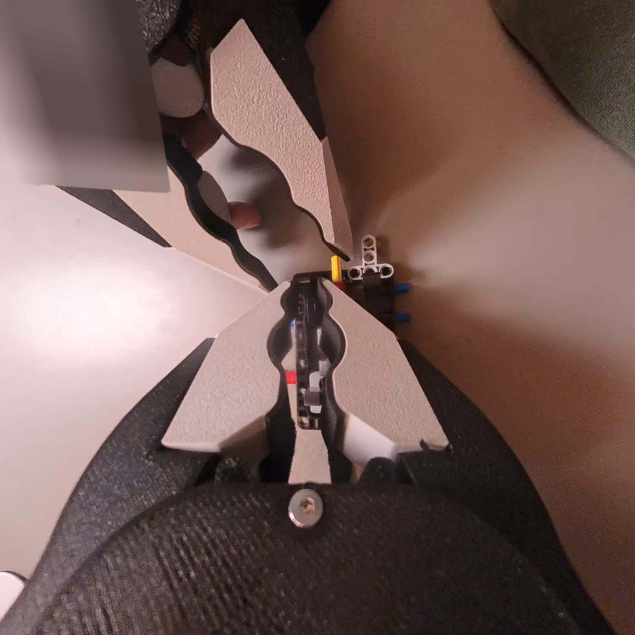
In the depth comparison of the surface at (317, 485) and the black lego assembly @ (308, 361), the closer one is the surface at (317, 485).
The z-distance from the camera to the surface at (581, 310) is one hundred forty-eight millimetres.
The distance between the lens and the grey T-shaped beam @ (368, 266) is one hundred fifty-two millimetres.
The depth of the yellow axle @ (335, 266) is one hundred forty-eight millimetres.
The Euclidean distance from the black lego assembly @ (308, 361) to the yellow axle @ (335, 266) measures fifty-four millimetres.
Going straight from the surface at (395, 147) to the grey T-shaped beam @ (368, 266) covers seventy-four millimetres.
